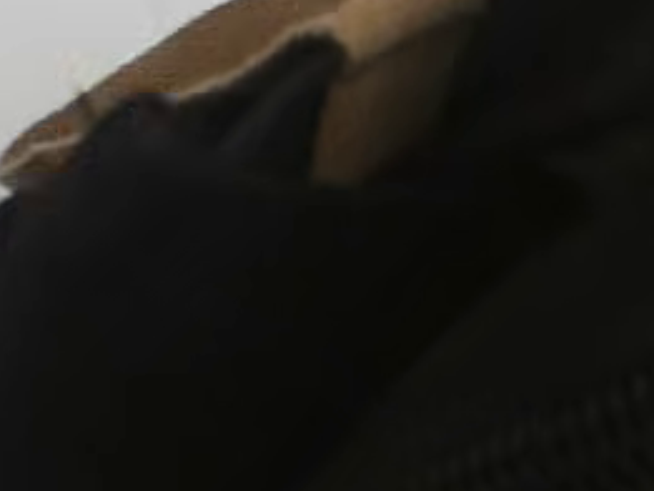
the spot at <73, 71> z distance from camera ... 35 centimeters
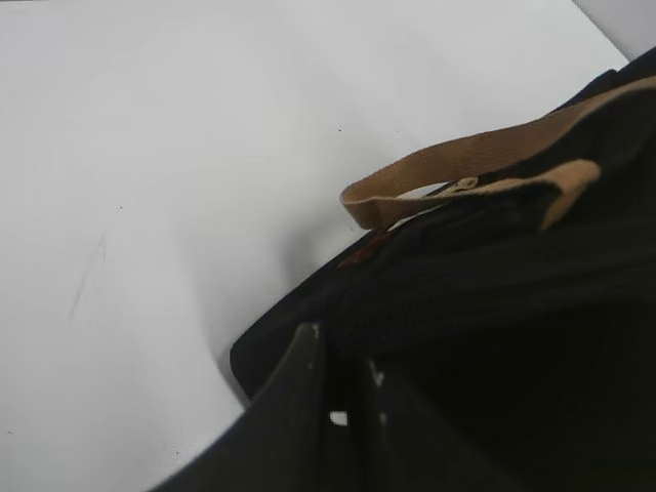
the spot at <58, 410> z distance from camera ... 21 centimeters
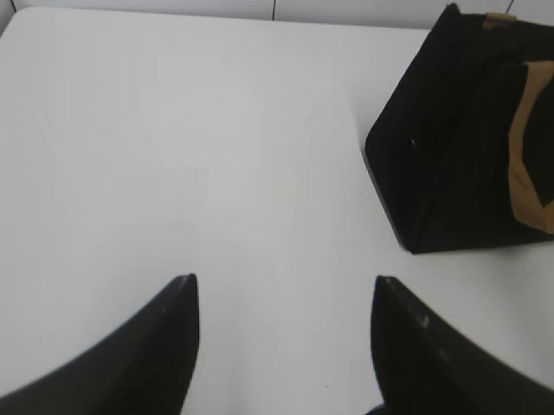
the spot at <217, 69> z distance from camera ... 53 centimeters
